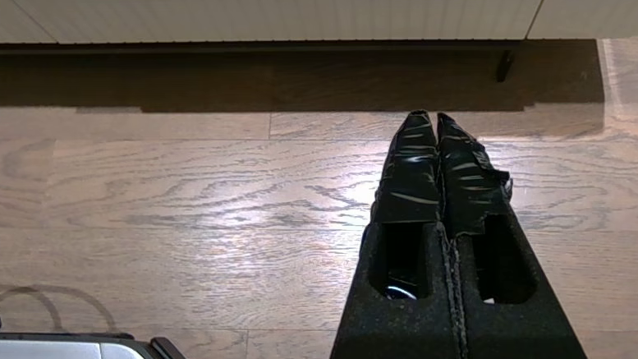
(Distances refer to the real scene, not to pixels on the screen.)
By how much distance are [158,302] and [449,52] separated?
53.5 cm

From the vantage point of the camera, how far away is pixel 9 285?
0.75 meters

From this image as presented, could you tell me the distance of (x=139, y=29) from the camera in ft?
2.22

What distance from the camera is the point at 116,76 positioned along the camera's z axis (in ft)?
2.73

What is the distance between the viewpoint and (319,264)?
2.313 ft

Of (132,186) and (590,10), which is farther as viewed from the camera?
(132,186)

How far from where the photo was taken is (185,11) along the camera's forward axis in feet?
2.08

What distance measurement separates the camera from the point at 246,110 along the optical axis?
788 mm

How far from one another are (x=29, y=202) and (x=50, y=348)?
0.39 metres

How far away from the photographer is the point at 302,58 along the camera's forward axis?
80.1 centimetres

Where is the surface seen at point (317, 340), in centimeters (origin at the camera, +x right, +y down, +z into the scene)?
(0.0, 20.1, 67.5)

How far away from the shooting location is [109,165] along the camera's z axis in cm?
79.1

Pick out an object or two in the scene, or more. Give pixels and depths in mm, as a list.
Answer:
- cabinet drawer (267, 10): 617 mm

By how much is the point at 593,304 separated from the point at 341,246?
33.1 centimetres

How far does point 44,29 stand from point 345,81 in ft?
1.27

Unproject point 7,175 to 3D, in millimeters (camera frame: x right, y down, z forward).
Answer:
(-437, -7, 806)
